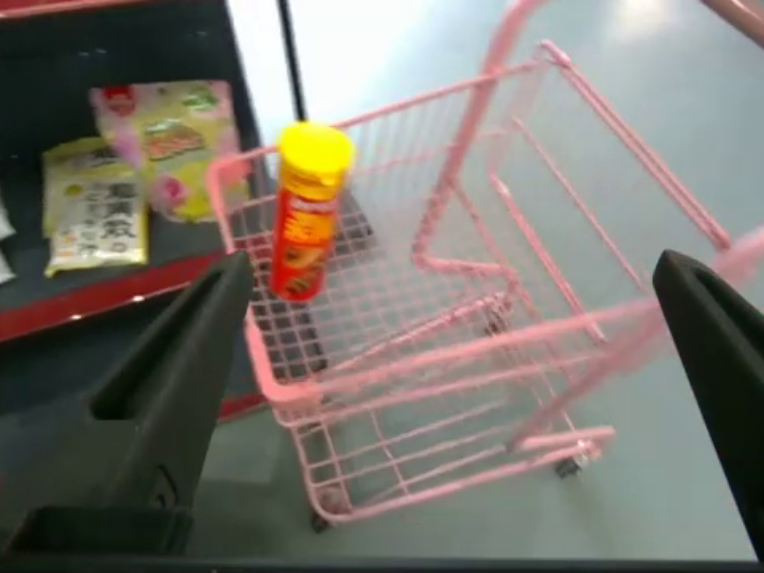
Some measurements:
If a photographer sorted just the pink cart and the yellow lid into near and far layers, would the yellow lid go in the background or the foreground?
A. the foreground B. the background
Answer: A. the foreground
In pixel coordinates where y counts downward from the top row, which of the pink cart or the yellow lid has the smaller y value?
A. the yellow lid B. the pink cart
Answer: A. the yellow lid
